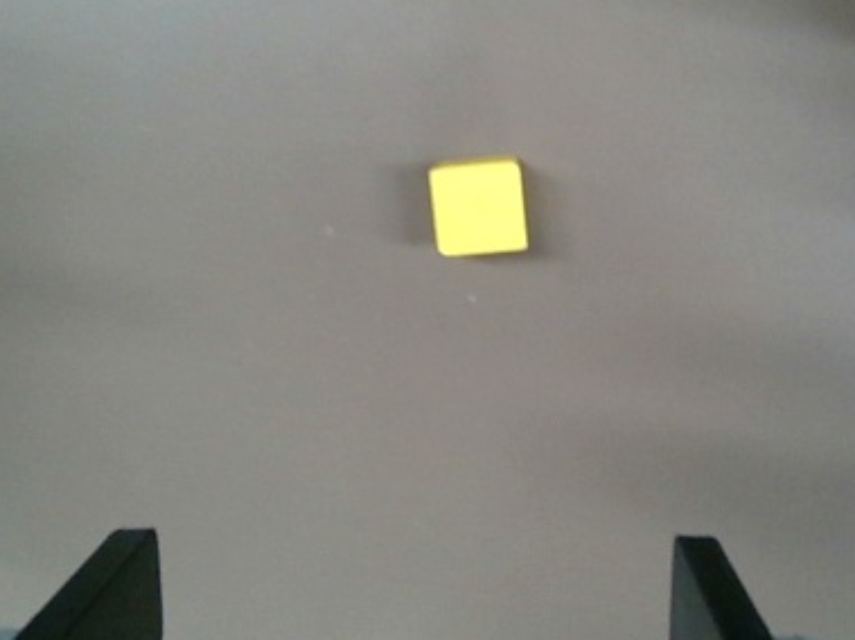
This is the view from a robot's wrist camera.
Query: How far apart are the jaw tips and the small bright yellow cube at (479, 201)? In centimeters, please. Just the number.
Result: 33.5
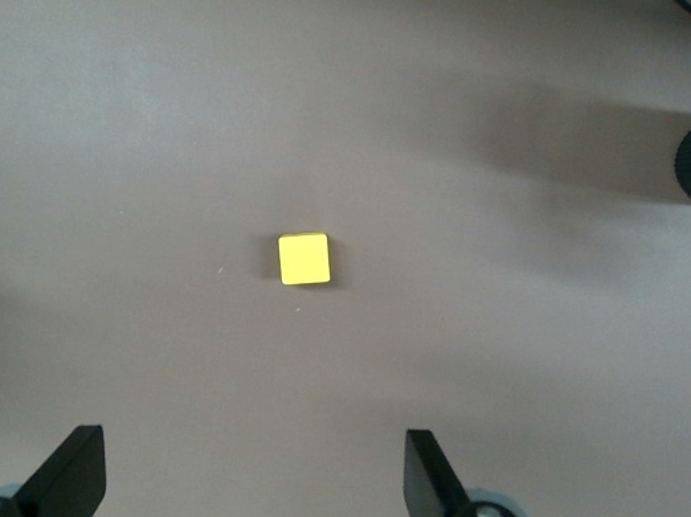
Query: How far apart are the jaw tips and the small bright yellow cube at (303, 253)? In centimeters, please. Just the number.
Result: 36.9
